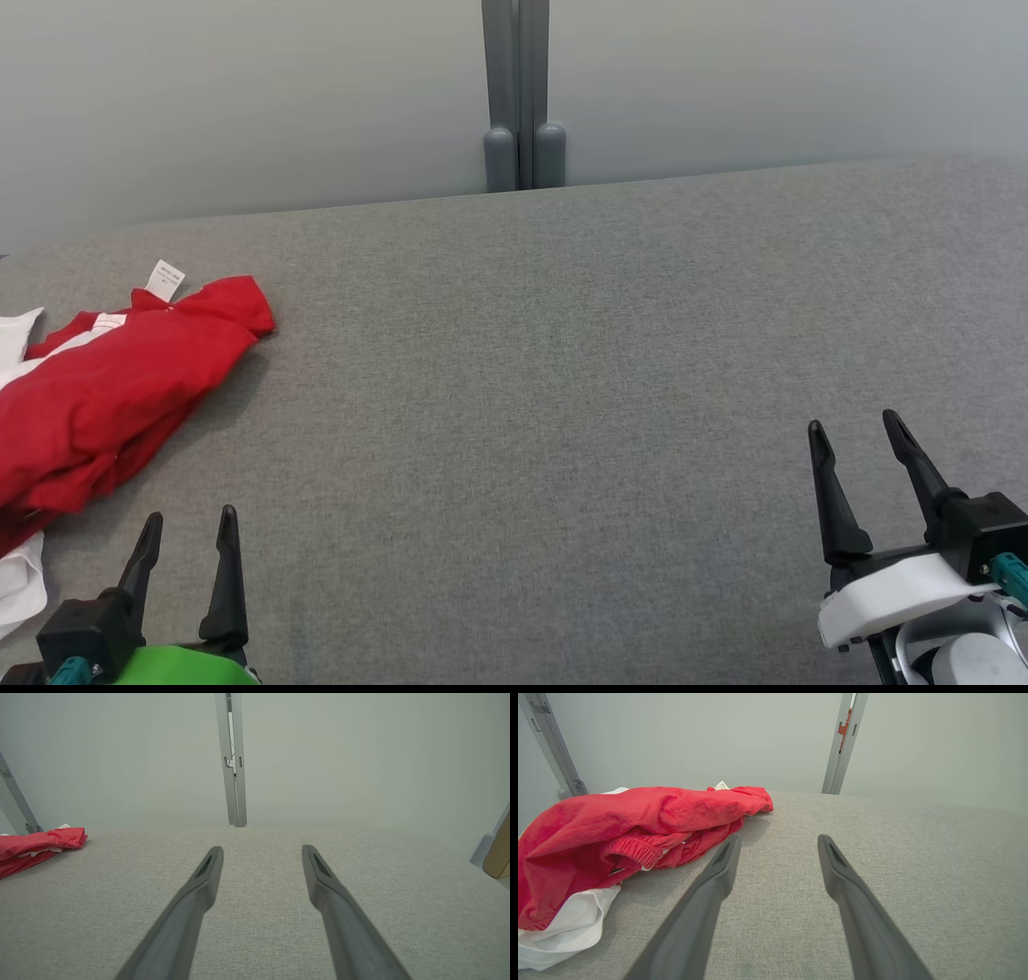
Q1. Distance of the surface at column 662, row 840 relative to the garment at column 618, row 828?
a: 0.8 inches
b: 0.4 inches
c: 1.4 inches
d: 2.6 inches
A1. c: 1.4 inches

Q2. Nearer to camera: the garment at column 618, row 828, or the surface at column 873, row 809?
a: the garment at column 618, row 828
b: the surface at column 873, row 809
A2. a: the garment at column 618, row 828

Q3. Depth of the surface at column 973, row 833 from the viewer?
a: 13.8 inches
b: 7.9 inches
A3. a: 13.8 inches

